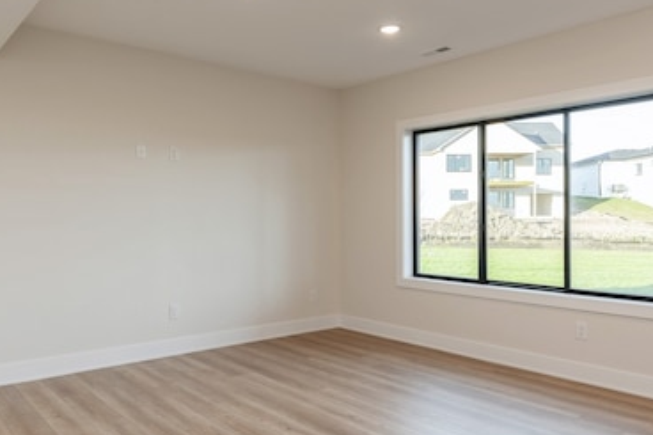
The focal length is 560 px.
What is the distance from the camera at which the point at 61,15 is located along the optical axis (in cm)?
374

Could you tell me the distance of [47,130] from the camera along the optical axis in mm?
4115

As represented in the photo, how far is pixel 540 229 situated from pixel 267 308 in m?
2.59

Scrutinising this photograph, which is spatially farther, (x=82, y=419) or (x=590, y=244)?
(x=590, y=244)

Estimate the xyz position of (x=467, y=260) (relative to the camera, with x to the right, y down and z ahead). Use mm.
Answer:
(1269, 384, 5154)

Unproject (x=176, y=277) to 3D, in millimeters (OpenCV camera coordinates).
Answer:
(-1324, 528, 4808)

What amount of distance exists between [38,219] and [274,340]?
7.98 feet

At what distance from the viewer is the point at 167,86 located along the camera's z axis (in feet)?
15.6

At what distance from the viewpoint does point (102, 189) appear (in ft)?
14.4

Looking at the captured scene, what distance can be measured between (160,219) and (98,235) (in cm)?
55

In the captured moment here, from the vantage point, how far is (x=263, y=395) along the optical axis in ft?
12.3

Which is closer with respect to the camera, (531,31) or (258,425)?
(258,425)

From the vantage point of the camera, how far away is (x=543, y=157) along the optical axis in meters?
4.61

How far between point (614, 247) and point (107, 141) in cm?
396

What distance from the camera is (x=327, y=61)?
4.96 meters

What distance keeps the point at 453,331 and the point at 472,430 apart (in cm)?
184

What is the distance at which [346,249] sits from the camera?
19.8 feet

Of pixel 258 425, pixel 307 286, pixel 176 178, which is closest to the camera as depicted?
pixel 258 425

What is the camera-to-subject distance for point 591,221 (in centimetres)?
431

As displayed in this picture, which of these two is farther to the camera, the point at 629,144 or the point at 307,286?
the point at 307,286

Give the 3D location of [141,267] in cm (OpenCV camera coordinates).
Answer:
(-157, 42, 459)

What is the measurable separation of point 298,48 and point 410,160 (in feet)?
5.44

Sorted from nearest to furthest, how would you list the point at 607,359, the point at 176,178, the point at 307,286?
1. the point at 607,359
2. the point at 176,178
3. the point at 307,286
